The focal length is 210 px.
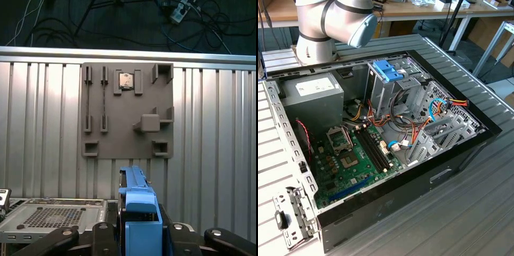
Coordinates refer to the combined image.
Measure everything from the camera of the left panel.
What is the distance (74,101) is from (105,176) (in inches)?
7.15

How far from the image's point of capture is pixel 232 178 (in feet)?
1.60

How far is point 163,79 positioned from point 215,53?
1055 mm

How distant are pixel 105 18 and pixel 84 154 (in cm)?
116.3

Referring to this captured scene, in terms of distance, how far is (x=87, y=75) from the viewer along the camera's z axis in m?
0.46

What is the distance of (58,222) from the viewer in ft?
1.09

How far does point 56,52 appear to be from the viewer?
0.48m

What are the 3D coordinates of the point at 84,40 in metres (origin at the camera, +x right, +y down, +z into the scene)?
(-0.272, -0.548, 1.314)

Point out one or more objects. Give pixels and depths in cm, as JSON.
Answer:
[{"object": "edge rail", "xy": [128, 51], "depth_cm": 48.9}]

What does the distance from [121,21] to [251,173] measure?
118.5 cm

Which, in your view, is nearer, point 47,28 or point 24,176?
point 24,176

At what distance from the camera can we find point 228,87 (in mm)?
500

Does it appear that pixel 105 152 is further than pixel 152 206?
Yes

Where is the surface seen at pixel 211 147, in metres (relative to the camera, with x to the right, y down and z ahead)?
(0.191, 0.045, 0.490)

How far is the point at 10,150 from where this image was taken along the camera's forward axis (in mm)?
464

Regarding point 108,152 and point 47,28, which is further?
point 47,28

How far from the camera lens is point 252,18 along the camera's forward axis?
54.15 inches

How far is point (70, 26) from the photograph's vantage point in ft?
4.31
